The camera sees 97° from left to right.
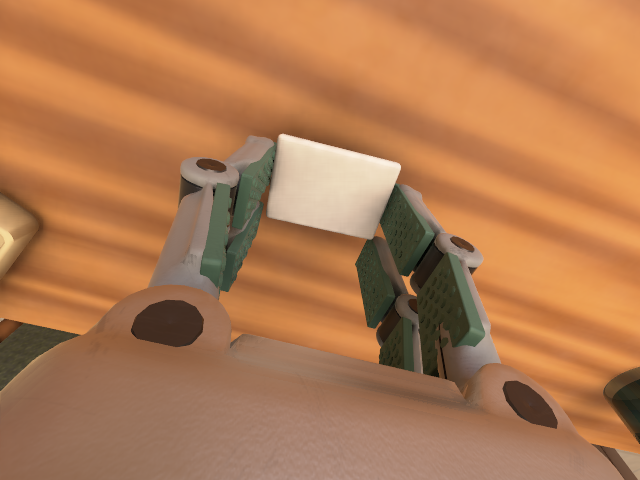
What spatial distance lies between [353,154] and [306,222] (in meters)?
0.04

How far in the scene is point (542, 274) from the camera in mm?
197

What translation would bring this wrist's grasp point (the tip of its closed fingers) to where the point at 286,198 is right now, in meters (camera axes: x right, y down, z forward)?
(-0.016, -0.013, 0.003)

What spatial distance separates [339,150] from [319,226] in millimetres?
37

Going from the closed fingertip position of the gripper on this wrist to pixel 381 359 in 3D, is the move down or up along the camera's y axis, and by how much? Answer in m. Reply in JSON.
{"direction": "down", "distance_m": 0.050}

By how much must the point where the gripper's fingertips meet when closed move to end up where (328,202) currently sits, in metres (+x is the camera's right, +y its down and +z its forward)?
(0.004, -0.011, 0.004)

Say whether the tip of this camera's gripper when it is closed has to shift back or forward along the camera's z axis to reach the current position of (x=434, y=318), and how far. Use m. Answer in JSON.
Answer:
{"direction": "back", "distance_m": 0.051}

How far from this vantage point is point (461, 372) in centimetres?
5.7

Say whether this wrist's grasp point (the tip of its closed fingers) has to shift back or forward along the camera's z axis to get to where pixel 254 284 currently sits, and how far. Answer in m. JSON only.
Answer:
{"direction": "forward", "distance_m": 0.078}

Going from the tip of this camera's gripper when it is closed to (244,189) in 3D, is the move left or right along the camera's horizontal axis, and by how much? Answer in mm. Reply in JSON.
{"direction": "left", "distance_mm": 24}

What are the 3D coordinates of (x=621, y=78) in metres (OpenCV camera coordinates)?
(0.143, -0.077, 0.135)

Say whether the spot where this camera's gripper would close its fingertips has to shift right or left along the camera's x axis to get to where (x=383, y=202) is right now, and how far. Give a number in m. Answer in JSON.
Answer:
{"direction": "right", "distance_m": 0.029}

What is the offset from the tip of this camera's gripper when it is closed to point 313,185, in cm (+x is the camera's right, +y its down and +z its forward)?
(-0.3, -1.8, 0.0)

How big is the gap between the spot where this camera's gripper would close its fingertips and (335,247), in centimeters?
6.1

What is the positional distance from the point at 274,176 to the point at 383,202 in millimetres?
51

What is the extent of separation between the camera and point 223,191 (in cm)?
7.4

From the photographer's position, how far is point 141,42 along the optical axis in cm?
13.2

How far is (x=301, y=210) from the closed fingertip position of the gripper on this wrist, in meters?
0.01

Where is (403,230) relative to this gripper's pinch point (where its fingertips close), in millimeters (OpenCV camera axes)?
(33, 3, -16)

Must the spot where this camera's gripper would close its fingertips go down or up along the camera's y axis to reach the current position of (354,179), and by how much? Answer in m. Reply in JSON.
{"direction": "up", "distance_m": 0.021}
